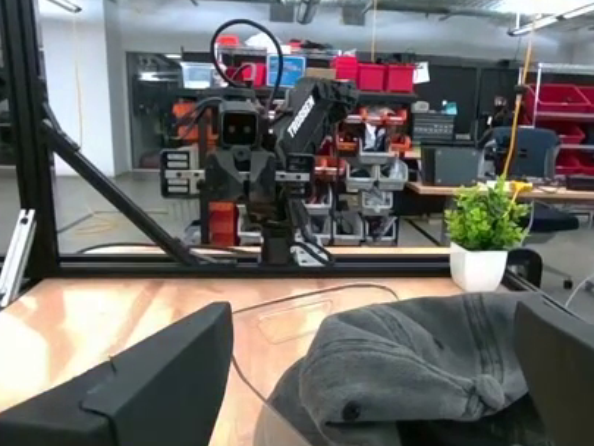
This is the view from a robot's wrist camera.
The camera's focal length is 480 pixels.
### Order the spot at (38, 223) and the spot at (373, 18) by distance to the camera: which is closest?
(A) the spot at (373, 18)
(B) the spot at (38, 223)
B

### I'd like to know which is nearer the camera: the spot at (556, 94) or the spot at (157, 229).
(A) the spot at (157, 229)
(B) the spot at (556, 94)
A

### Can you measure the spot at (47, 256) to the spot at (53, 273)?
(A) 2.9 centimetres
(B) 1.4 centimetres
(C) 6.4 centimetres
A

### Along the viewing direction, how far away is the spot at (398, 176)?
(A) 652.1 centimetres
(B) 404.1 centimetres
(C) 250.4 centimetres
C

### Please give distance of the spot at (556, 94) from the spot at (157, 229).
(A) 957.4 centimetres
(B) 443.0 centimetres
B

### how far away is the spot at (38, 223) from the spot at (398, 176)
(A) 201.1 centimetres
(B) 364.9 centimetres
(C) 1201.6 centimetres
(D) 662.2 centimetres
A

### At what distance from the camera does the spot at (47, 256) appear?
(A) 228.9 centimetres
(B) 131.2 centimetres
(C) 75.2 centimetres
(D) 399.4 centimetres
C

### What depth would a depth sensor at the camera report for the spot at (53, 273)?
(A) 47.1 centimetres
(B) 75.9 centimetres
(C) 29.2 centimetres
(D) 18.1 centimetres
B

